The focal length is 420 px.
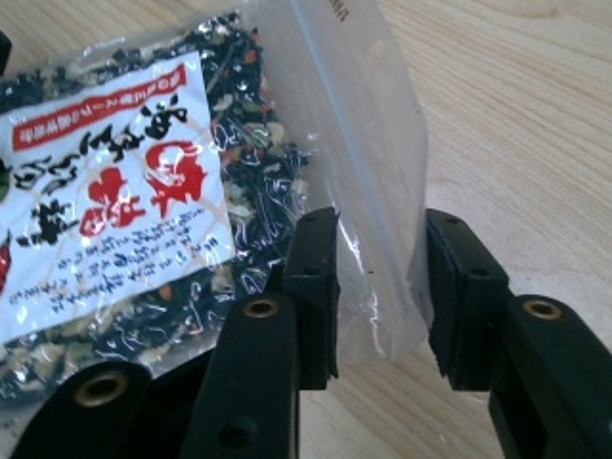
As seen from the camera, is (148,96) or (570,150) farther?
(148,96)

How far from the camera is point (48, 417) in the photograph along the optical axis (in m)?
0.056

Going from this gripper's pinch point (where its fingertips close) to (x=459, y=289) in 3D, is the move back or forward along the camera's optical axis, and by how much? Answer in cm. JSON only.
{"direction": "back", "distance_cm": 3.6}

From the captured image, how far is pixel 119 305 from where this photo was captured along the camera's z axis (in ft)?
0.500

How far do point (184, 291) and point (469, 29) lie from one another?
6.34 inches

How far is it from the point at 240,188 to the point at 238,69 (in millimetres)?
60

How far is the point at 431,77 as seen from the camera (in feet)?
0.562

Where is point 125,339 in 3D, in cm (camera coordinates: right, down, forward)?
(-6.0, 3.7, 14.4)

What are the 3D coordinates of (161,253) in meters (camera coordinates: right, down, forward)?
(-0.053, 0.009, 0.158)

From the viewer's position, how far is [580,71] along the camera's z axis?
0.158 metres

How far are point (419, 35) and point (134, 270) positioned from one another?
0.154m

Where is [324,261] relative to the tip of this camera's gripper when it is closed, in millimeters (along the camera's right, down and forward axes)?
(-15, 0, -28)

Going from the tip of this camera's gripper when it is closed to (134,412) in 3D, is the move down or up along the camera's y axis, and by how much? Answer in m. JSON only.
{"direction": "down", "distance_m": 0.017}

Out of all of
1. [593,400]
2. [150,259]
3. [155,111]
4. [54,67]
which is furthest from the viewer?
[54,67]

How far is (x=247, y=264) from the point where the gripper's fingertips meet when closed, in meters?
0.052

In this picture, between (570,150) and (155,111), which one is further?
(155,111)

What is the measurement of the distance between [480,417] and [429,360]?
2.2cm

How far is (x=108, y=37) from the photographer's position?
22.3 centimetres

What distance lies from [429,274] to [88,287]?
0.123 metres

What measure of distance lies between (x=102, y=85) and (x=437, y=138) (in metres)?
0.149

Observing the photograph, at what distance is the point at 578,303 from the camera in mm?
126

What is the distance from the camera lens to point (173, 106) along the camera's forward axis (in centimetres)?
18.2

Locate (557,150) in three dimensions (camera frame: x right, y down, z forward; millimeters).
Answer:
(94, -30, 147)

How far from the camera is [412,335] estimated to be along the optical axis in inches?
4.25

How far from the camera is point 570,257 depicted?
13.2 cm

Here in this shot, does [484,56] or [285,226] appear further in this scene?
[484,56]

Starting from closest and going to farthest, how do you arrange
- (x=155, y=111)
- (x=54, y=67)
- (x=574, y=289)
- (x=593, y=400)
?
(x=593, y=400), (x=574, y=289), (x=155, y=111), (x=54, y=67)
